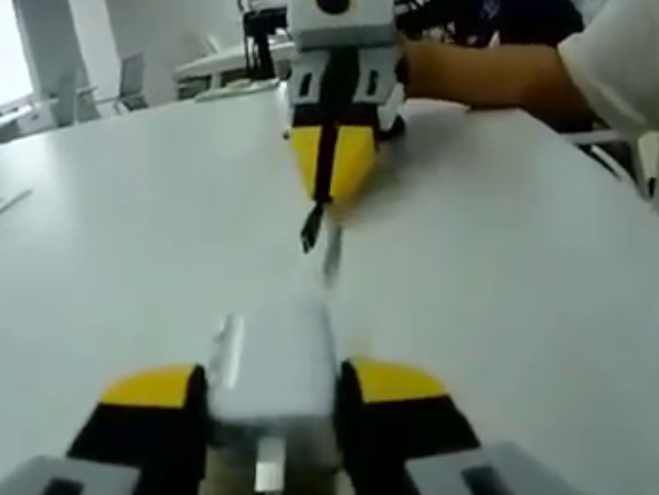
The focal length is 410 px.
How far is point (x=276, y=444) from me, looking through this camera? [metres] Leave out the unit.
0.091
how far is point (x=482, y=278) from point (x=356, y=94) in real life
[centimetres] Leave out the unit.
14.6
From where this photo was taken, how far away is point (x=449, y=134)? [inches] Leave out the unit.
13.4
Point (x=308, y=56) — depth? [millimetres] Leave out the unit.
277
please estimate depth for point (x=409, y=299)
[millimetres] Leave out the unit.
175
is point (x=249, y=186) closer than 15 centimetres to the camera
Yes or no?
no
